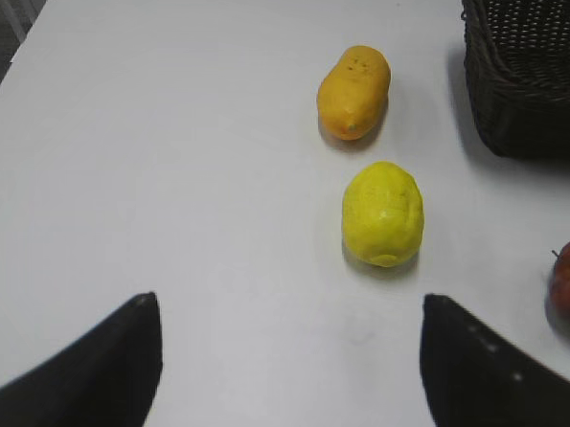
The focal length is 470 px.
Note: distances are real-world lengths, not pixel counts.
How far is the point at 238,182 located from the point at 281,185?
3.9cm

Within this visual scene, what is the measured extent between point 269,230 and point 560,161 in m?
0.26

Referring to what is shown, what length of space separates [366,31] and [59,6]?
40.8 centimetres

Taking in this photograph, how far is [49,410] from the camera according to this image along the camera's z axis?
0.07 meters

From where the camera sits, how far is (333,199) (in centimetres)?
40.2

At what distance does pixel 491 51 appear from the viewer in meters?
0.37

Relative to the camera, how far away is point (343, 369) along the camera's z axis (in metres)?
0.31

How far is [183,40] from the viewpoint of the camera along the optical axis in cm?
56.2

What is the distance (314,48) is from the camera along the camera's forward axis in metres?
0.54

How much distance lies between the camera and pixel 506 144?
40.3cm

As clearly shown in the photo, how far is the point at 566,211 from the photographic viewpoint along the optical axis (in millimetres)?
383

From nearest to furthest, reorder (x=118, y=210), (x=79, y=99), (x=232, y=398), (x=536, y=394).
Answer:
(x=536, y=394) < (x=232, y=398) < (x=118, y=210) < (x=79, y=99)

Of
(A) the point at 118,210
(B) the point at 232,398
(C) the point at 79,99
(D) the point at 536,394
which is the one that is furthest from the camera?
(C) the point at 79,99

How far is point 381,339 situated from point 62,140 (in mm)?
355

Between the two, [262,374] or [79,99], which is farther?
[79,99]

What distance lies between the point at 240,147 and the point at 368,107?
0.410 ft

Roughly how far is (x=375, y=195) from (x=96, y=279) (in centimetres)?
22.1

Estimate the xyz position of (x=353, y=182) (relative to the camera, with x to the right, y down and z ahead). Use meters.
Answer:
(0.051, -0.023, 0.349)

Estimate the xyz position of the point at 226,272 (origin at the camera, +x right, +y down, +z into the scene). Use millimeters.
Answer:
(-45, 45, 363)

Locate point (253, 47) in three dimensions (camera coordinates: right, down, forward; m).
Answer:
(-0.037, -0.195, 0.547)

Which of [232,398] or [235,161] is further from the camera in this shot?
[235,161]

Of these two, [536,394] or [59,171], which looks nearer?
[536,394]

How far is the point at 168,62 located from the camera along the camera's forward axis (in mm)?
536
